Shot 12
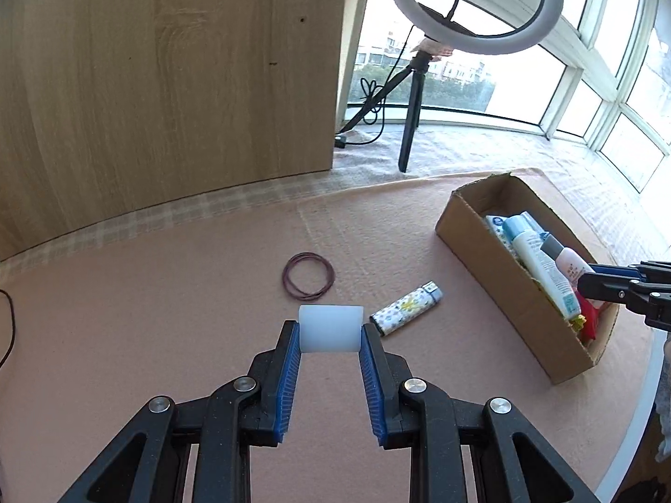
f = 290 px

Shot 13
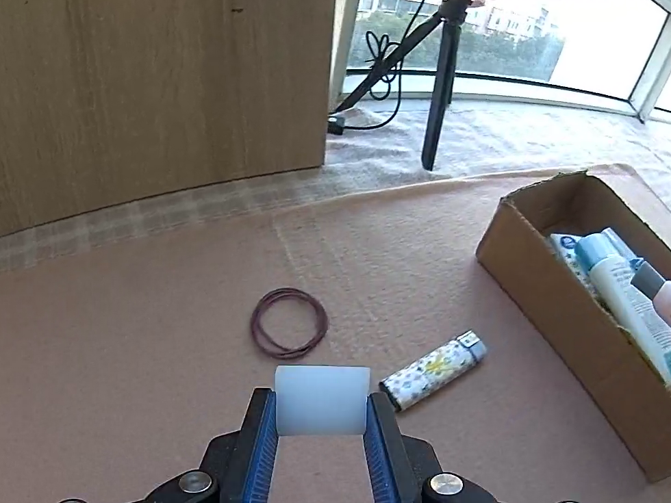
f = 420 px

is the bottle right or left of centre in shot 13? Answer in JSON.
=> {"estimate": "right"}
